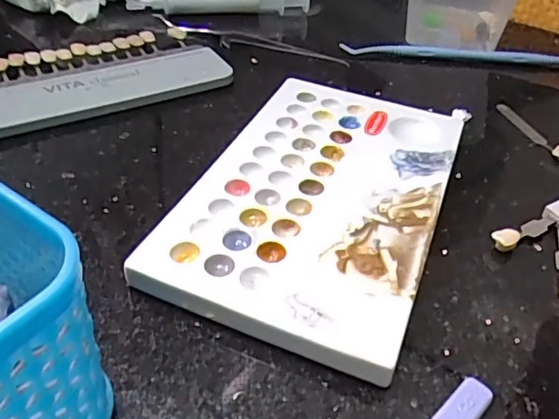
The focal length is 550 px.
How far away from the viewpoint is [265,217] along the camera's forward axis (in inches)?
8.20

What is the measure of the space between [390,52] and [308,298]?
218 millimetres

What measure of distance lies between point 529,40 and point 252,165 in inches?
11.03

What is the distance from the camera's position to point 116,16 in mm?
388

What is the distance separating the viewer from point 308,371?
0.171 metres

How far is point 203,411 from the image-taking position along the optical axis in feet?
0.522

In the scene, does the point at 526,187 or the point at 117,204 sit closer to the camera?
the point at 117,204

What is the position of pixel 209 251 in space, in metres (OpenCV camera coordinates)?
(-0.025, 0.015, 0.192)

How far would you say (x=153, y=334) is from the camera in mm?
178

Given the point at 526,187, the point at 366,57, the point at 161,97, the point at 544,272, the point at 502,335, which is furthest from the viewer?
the point at 366,57

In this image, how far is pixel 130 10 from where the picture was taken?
384 millimetres

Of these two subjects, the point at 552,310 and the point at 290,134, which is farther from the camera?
the point at 290,134

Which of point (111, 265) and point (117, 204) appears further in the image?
point (117, 204)

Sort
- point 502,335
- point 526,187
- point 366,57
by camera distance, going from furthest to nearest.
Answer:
point 366,57, point 526,187, point 502,335

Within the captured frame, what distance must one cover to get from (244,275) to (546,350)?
103 mm

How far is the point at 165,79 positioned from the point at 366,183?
0.439 feet

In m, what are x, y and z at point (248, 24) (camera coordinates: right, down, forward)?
(-0.023, -0.133, 0.392)

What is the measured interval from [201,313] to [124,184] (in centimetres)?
8.2

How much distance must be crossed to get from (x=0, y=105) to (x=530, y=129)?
0.888ft

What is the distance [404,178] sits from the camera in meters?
0.231

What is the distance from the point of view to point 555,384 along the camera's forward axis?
0.173 meters

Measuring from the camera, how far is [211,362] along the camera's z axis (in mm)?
172

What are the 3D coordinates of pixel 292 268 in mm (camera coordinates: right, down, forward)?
(5, 20, 189)
